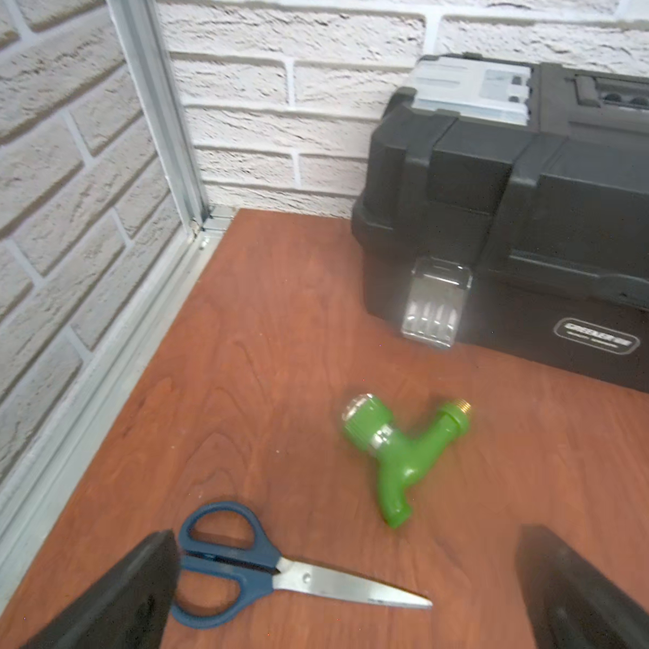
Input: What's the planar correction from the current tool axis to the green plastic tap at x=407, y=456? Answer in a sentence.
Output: The in-plane displacement from the gripper axis to the green plastic tap at x=407, y=456 amounts to 1.6 inches to the right and 4.1 inches down.
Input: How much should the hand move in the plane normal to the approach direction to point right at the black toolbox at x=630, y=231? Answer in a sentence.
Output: Shift 7.2 inches to the right and 1.5 inches up.
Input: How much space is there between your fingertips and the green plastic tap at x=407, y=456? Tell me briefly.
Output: About 7.0 inches from the green plastic tap at x=407, y=456.
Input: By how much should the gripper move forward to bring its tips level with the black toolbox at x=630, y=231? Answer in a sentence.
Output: I'd say 6.9 inches.
